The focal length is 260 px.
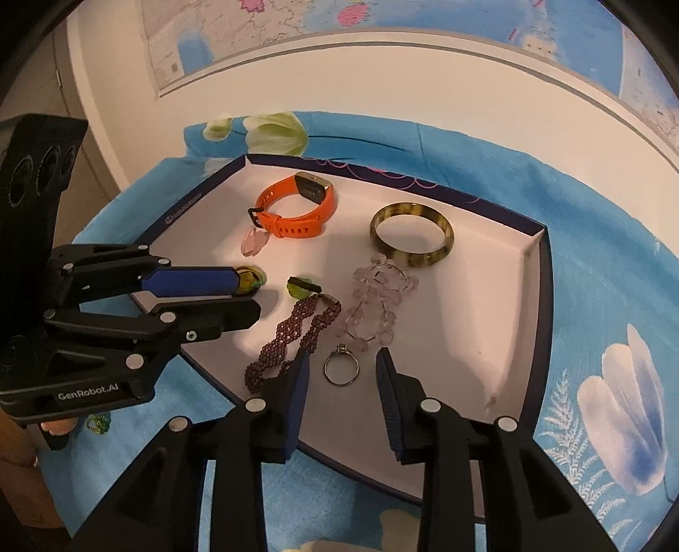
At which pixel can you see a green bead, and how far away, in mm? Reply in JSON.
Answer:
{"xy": [299, 289], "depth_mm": 155}

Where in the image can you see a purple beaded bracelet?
(293, 335)

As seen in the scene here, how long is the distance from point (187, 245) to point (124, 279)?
99 millimetres

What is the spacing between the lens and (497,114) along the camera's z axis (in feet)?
0.573

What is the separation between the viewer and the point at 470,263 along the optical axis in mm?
165

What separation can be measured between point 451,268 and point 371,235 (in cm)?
6.0

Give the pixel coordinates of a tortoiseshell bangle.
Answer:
(411,234)

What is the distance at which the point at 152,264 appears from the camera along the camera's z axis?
11.9 cm

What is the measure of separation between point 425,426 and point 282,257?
0.147 meters

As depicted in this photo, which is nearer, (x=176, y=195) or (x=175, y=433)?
(x=175, y=433)

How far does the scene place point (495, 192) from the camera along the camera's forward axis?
0.213 m

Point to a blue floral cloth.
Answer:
(594, 297)

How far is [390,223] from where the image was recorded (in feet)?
0.629

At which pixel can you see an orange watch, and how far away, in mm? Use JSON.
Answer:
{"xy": [296, 208], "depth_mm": 214}

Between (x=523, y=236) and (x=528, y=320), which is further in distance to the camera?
(x=523, y=236)

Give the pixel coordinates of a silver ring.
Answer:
[341, 367]

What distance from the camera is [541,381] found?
0.287 feet

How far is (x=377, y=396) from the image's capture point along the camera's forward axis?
0.122 m

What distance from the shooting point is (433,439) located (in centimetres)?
6.4

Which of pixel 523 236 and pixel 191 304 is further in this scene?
pixel 523 236

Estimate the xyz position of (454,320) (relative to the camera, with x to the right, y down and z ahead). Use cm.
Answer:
(6.6, 1.6, 14.2)

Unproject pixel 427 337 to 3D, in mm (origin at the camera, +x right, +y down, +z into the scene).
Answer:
(48, 24, 138)

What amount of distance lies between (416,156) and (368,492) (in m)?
0.281
